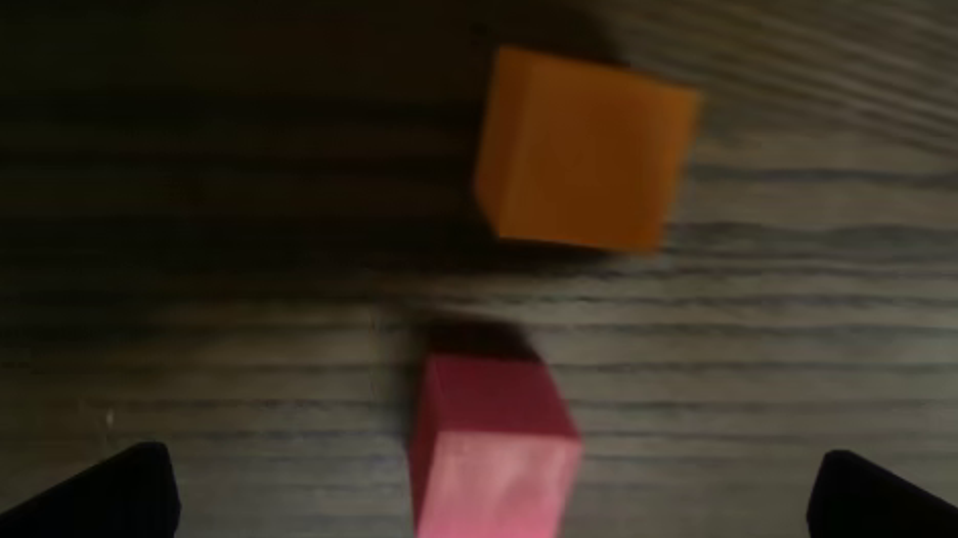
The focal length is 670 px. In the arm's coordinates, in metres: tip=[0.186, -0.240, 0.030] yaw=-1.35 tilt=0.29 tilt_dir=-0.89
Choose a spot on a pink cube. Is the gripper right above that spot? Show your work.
Pink cube: pixel (496, 440)
Where the gripper would land: (467, 426)
Gap right in the picture ≈ 0.004 m
Gap up in the picture ≈ -0.003 m
Picture right, in the arm's axes = (cos(yaw), sin(yaw)) = (cos(-1.35), sin(-1.35)) = (0.219, -0.976)
Picture up, in the arm's axes = (-sin(yaw), cos(yaw)) = (0.976, 0.219)
Move = gap right × picture right + gap up × picture up = 0.004 × (0.219, -0.976) + (-0.003) × (0.976, 0.219) = (-0.002, -0.005) m
Goal = tip + move = (0.186, -0.240) + (-0.002, -0.005) = (0.184, -0.245) m
Distance to move = √((-0.002)² + (-0.005)²) = 0.005 m
Lined up (within 0.02 m)? 0.005 < 0.02, so yes
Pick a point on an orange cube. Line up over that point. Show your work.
Orange cube: pixel (588, 123)
Where the gripper would land: (467, 426)
Gap right in the picture ≈ 0.017 m
Gap up in the picture ≈ 0.050 m
Picture right, in the arm's axes = (cos(yaw), sin(yaw)) = (cos(-1.35), sin(-1.35)) = (0.219, -0.976)
Picture up, in the arm's axes = (-sin(yaw), cos(yaw)) = (0.976, 0.219)
Move = gap right × picture right + gap up × picture up = 0.017 × (0.219, -0.976) + 0.050 × (0.976, 0.219) = (0.053, -0.006) m
Goal = tip + move = (0.186, -0.240) + (0.053, -0.006) = (0.239, -0.246) m
Distance to move = √(0.053² + (-0.006)²) = 0.053 m
Lined up already (within 0.02 m)? 0.053 ≥ 0.02, so no
